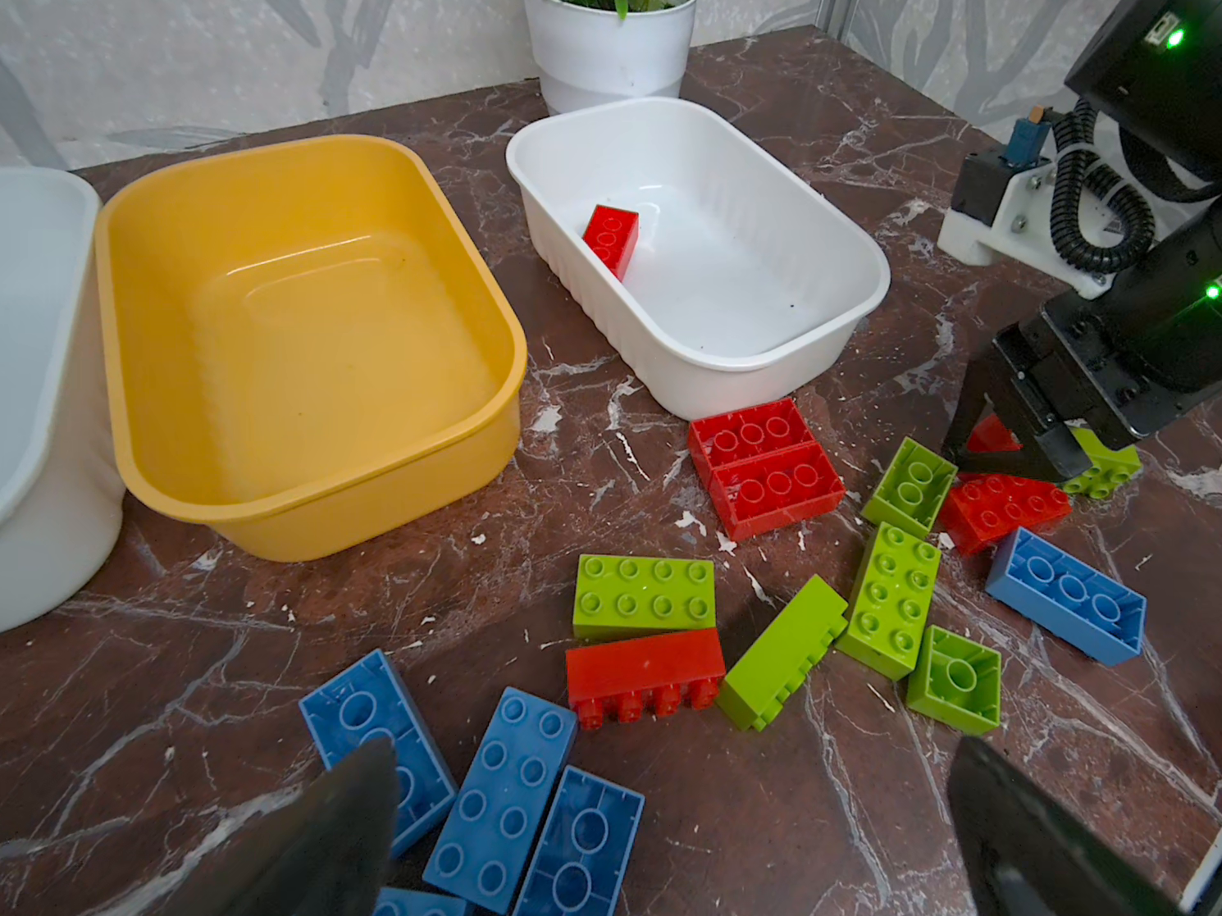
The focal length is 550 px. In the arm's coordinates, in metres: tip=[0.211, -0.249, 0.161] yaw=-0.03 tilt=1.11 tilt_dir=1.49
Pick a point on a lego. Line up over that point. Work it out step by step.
Lego: at (567, 903)
Spot straight below the gripper: (627, 845)
Offset right in the image ≈ -0.021 m
Offset up in the image ≈ -0.016 m
Image right, in the arm's axes = (cos(yaw), sin(yaw)) = (cos(-0.03), sin(-0.03)) = (1.000, -0.030)
Image up, in the arm's axes = (-sin(yaw), cos(yaw)) = (0.030, 1.000)
Move = offset right × image right + offset up × image up = -0.021 × (1.000, -0.030) + (-0.016) × (0.030, 1.000) = (-0.021, -0.015) m
New position = tip + move = (0.211, -0.249) + (-0.021, -0.015) = (0.190, -0.264) m
Distance to move = √((-0.021)² + (-0.015)²) = 0.026 m
Lined up before moving (within 0.02 m)? 0.026 ≥ 0.02, so no
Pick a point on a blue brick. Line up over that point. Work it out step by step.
Blue brick: at (490, 827)
Spot straight below the gripper: (627, 845)
Offset right in the image ≈ -0.050 m
Offset up in the image ≈ 0.005 m
Image right, in the arm's axes = (cos(yaw), sin(yaw)) = (cos(-0.03), sin(-0.03)) = (1.000, -0.030)
Image up, in the arm's axes = (-sin(yaw), cos(yaw)) = (0.030, 1.000)
Move = offset right × image right + offset up × image up = -0.050 × (1.000, -0.030) + 0.005 × (0.030, 1.000) = (-0.050, 0.007) m
New position = tip + move = (0.211, -0.249) + (-0.050, 0.007) = (0.161, -0.242) m
Distance to move = √((-0.050)² + 0.007²) = 0.050 m
Lined up before moving (within 0.02 m)? 0.050 ≥ 0.02, so no
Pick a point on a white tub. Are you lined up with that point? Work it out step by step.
White tub: at (748, 291)
Spot straight below the gripper: (627, 845)
Offset right in the image ≈ 0.075 m
Offset up in the image ≈ 0.316 m
Image right, in the arm's axes = (cos(yaw), sin(yaw)) = (cos(-0.03), sin(-0.03)) = (1.000, -0.030)
Image up, in the arm's axes = (-sin(yaw), cos(yaw)) = (0.030, 1.000)
Move = offset right × image right + offset up × image up = 0.075 × (1.000, -0.030) + 0.316 × (0.030, 1.000) = (0.084, 0.314) m
New position = tip + move = (0.211, -0.249) + (0.084, 0.314) = (0.295, 0.065) m
Distance to move = √(0.084² + 0.314²) = 0.325 m
Lined up (within 0.02 m)? 0.325 ≥ 0.02, so no
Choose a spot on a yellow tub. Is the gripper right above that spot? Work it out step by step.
Yellow tub: at (316, 346)
Spot straight below the gripper: (627, 845)
Offset right in the image ≈ -0.196 m
Offset up in the image ≈ 0.235 m
Image right, in the arm's axes = (cos(yaw), sin(yaw)) = (cos(-0.03), sin(-0.03)) = (1.000, -0.030)
Image up, in the arm's axes = (-sin(yaw), cos(yaw)) = (0.030, 1.000)
Move = offset right × image right + offset up × image up = -0.196 × (1.000, -0.030) + 0.235 × (0.030, 1.000) = (-0.189, 0.241) m
New position = tip + move = (0.211, -0.249) + (-0.189, 0.241) = (0.022, -0.008) m
Distance to move = √((-0.189)² + 0.241²) = 0.306 m
Lined up (within 0.02 m)? 0.306 ≥ 0.02, so no
